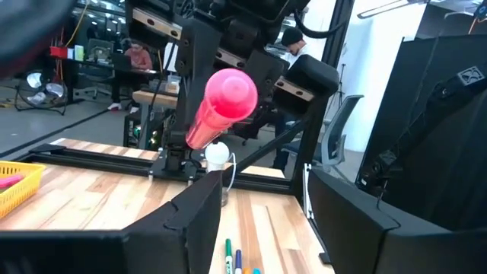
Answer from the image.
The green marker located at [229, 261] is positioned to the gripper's left.
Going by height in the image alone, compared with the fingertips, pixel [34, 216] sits lower.
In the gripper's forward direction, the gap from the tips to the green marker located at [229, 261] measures 23.4 centimetres.
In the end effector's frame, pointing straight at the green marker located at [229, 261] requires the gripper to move down.
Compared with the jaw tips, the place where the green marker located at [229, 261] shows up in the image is lower.
